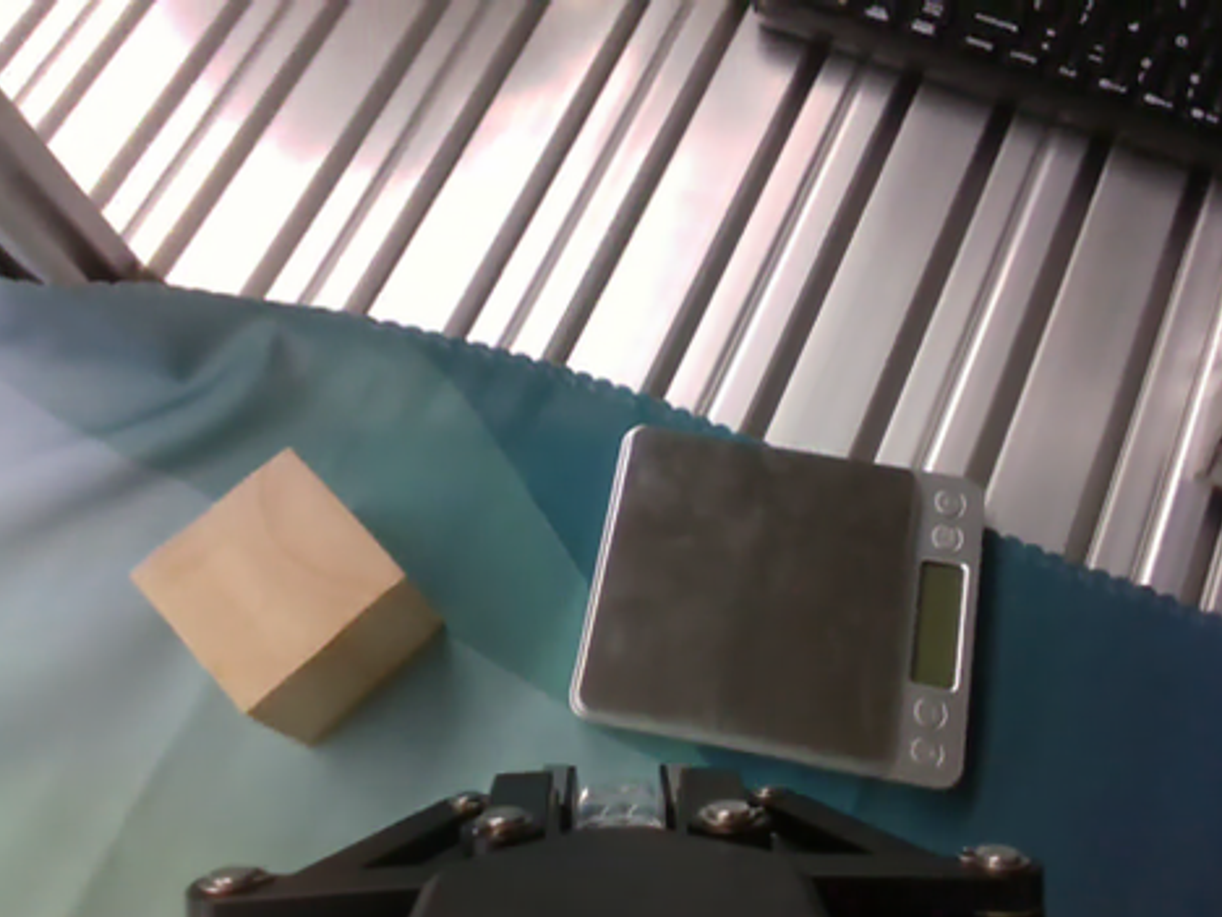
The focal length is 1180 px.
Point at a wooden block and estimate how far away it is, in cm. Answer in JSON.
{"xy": [285, 628], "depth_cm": 34.5}
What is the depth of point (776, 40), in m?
0.495
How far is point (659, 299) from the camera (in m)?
0.451
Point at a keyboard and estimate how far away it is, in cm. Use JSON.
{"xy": [1048, 64], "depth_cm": 45.7}
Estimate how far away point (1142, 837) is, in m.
0.368
